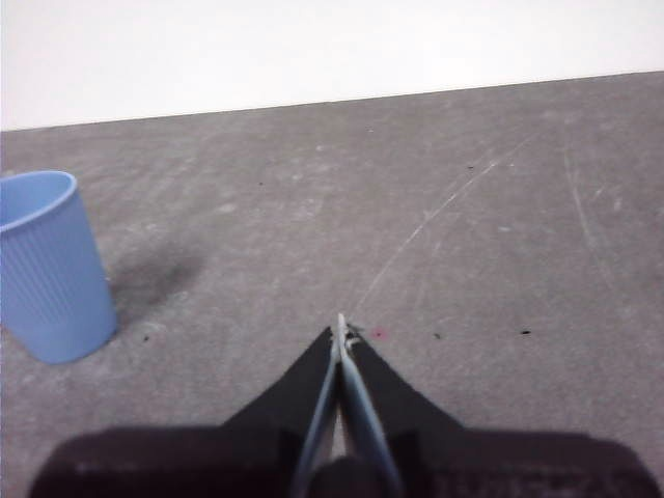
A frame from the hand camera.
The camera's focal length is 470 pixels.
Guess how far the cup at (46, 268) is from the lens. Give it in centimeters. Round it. It's about 27 cm away.
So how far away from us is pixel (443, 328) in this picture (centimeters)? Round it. 30 cm, roughly.
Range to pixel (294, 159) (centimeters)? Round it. Its depth is about 55 cm.
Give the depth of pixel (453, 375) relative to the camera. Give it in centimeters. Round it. That's 26 cm.
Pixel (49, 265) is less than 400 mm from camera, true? yes
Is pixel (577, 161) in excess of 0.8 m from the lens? no
